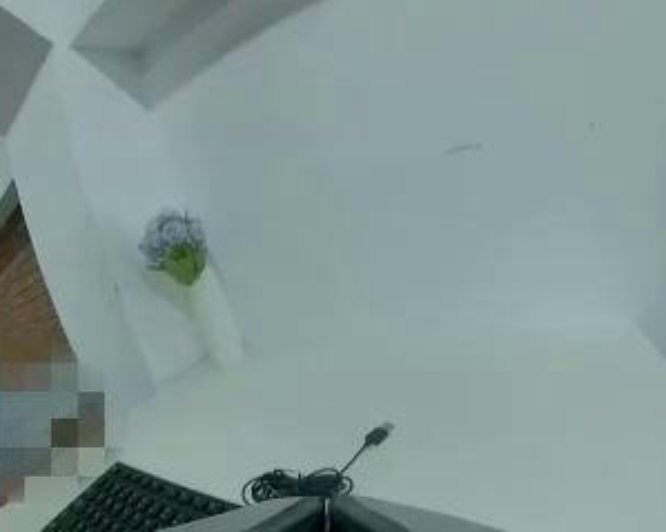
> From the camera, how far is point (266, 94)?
I'd say 55.2 cm.
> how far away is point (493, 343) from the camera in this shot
44.0 cm, roughly.
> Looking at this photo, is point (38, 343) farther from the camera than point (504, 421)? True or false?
true
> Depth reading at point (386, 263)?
Around 53.0 cm.
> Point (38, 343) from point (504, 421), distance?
Straight line: 207.0 cm.
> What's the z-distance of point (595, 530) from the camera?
Point (595, 530) sits about 14.2 cm away.
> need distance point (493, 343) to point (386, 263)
Estimated: 20.2 cm.
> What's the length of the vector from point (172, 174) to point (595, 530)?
83.1 cm or so.
